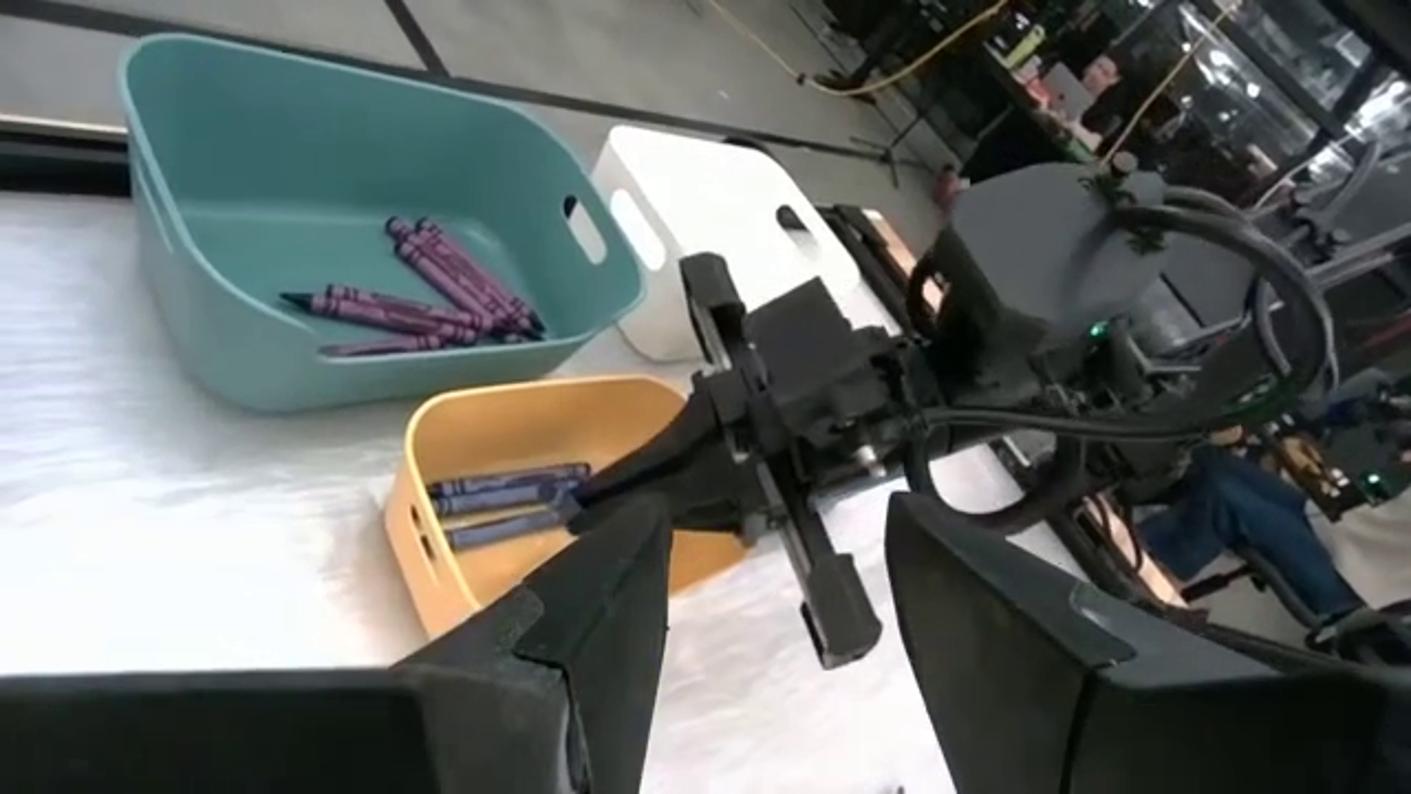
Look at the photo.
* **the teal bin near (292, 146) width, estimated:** 21.0 cm
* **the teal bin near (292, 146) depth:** 33.2 cm
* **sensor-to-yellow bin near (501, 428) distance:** 31.7 cm
